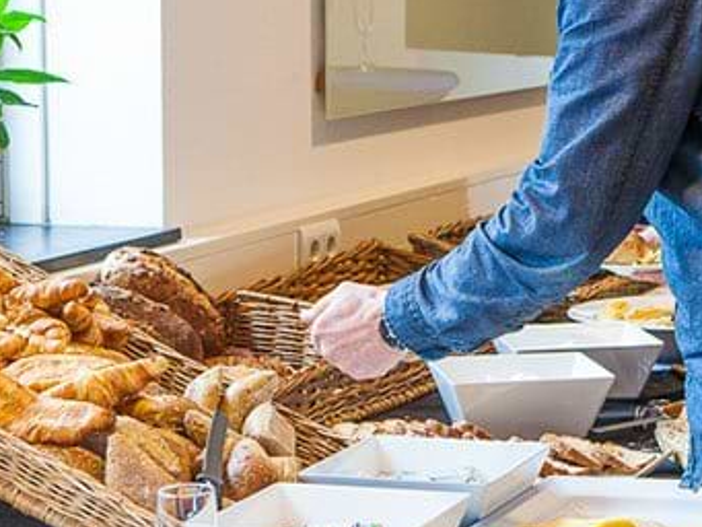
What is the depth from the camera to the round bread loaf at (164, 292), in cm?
271.8
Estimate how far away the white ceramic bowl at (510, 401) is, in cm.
262.5
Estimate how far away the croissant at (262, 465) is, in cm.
217.4
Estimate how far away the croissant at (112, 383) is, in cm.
222.1
